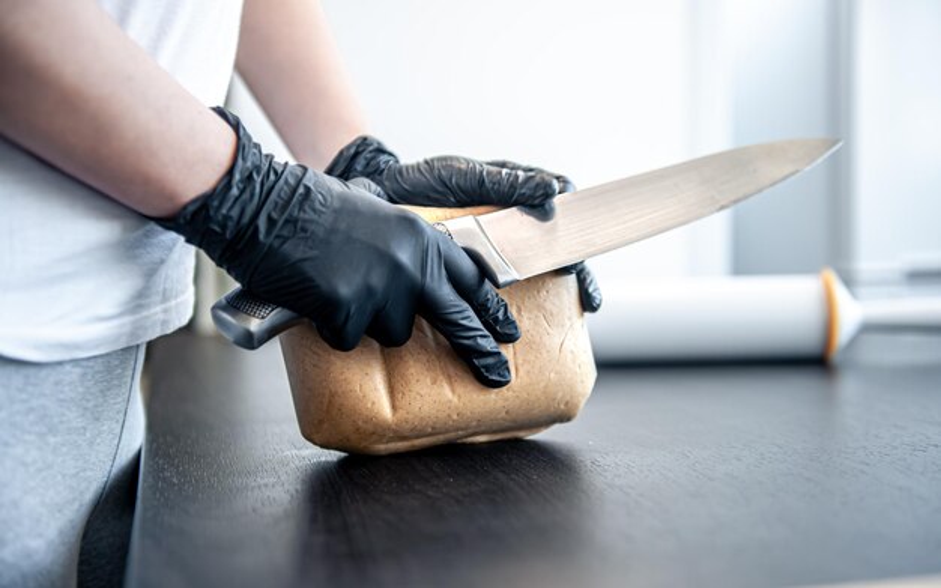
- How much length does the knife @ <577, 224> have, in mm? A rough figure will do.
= 340
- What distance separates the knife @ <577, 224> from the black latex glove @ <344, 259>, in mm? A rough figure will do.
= 129
